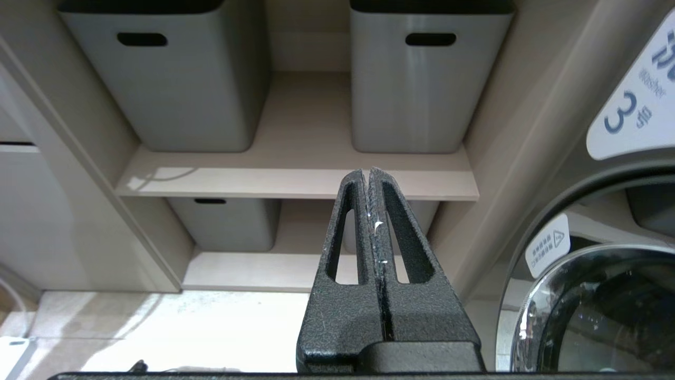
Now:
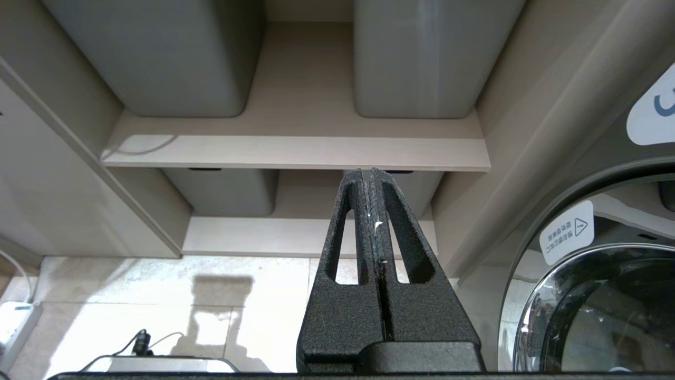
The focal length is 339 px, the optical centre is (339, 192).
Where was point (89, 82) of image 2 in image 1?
[112, 119]
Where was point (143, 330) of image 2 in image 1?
[141, 361]
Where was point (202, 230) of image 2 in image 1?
[203, 265]
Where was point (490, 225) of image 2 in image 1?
[482, 252]
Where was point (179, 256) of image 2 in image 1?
[179, 291]
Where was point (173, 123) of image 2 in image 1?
[185, 157]
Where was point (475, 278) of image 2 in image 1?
[471, 305]
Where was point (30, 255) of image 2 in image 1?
[30, 289]
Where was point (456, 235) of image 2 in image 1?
[452, 265]
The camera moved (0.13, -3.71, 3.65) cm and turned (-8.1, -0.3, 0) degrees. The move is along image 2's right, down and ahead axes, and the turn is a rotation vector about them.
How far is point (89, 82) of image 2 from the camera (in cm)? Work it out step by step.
In image 1: (112, 119)
Lens distortion: small
With the camera's turn undone = (112, 119) rotated by (8.1, 0.3, 0) degrees = (105, 67)
Shift in x = 105 - 89 = 16 px
Pixels from centre = 105 - 339 = -234 px
Depth = (focal length × move right - pixels from centre × move ahead) / shift = (339 × 0.13 - (-234) × 3.65) / 16 = (44.07 - (-854.1)) / 16 = 898.17 / 16 = 56.1 cm
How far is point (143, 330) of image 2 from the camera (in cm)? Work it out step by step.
In image 1: (141, 361)
Lens distortion: small
With the camera's turn undone = (141, 361) rotated by (8.1, 0.3, 0) degrees = (155, 304)
Shift in y = 304 - 330 = -26 px
Pixels from centre = 304 - 192 = 112 px
Depth = (focal length × move down - pixels from centre × move ahead) / shift = (339 × (-3.71) - 112 × 3.65) / (-26) = (-1257.69 - 408.8) / (-26) = -1666.49 / (-26) = 64.1 cm
